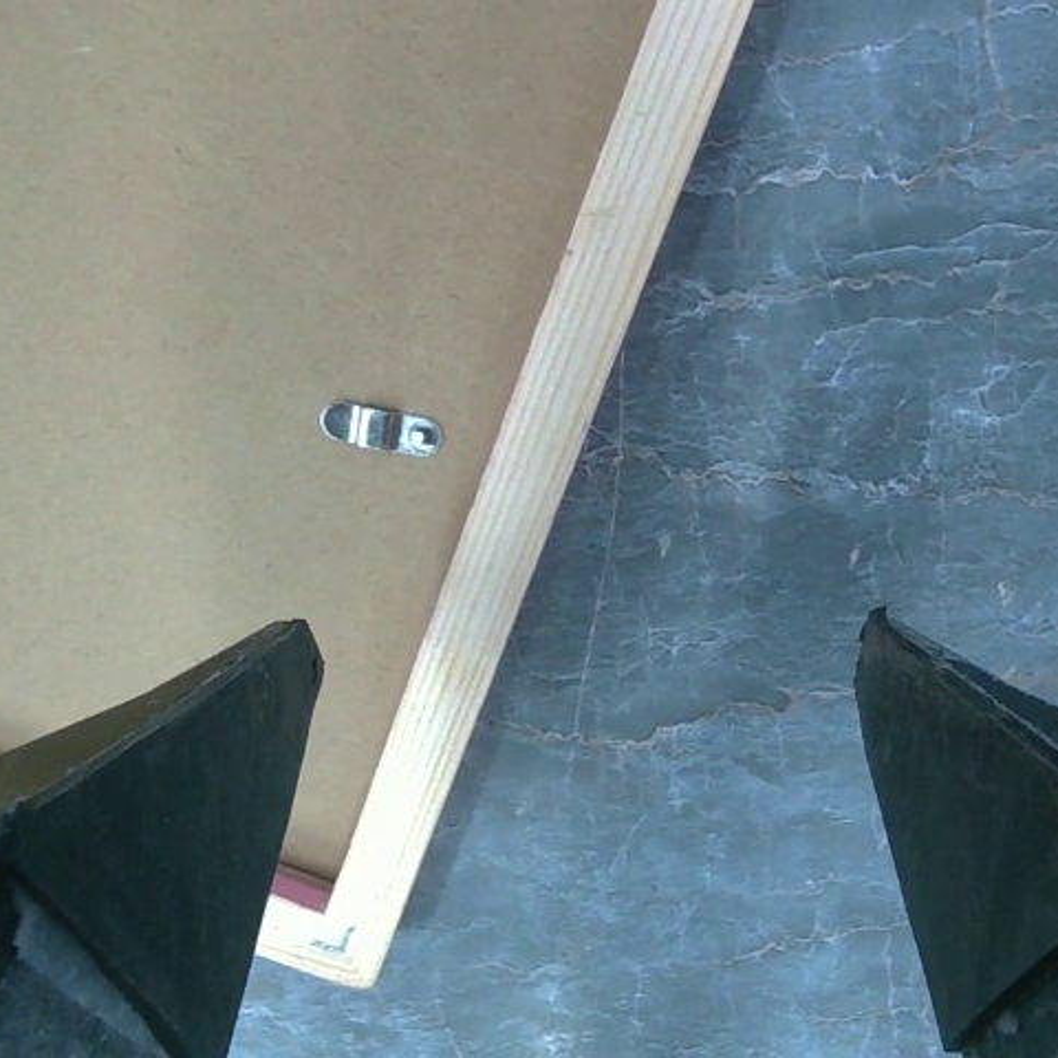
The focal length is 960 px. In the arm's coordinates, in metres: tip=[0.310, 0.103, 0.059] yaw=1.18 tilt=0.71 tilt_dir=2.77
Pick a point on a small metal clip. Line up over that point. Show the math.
Small metal clip: pixel (373, 428)
Spot straight below the gripper: (590, 569)
Error right in the picture ≈ -0.044 m
Error up in the picture ≈ 0.030 m
Picture right, in the arm's axes = (cos(yaw), sin(yaw)) = (cos(1.18), sin(1.18)) = (0.381, 0.925)
Picture up, in the arm's axes = (-sin(yaw), cos(yaw)) = (-0.925, 0.381)
Move = error right × picture right + error up × picture up = -0.044 × (0.381, 0.925) + 0.030 × (-0.925, 0.381) = (-0.045, -0.029) m
Target = tip + move = (0.310, 0.103) + (-0.045, -0.029) = (0.265, 0.074) m
Distance to move = √((-0.045)² + (-0.029)²) = 0.054 m
Lined up before the move (within 0.02 m)? 0.054 ≥ 0.02, so no
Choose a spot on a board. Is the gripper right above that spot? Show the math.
Board: pixel (73, 232)
Spot straight below the gripper: (590, 569)
Error right in the picture ≈ -0.100 m
Error up in the picture ≈ 0.068 m
Picture right, in the arm's axes = (cos(yaw), sin(yaw)) = (cos(1.18), sin(1.18)) = (0.381, 0.925)
Picture up, in the arm's axes = (-sin(yaw), cos(yaw)) = (-0.925, 0.381)
Move = error right × picture right + error up × picture up = -0.100 × (0.381, 0.925) + 0.068 × (-0.925, 0.381) = (-0.101, -0.067) m
Target = tip + move = (0.310, 0.103) + (-0.101, -0.067) = (0.209, 0.036) m
Distance to move = √((-0.101)² + (-0.067)²) = 0.121 m
Lined up (within 0.02 m)? 0.121 ≥ 0.02, so no
